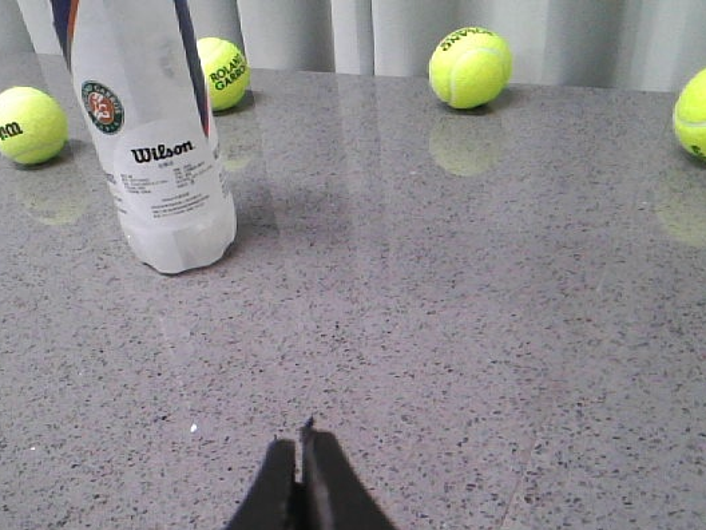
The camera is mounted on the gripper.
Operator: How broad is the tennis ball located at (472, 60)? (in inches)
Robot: 2.7
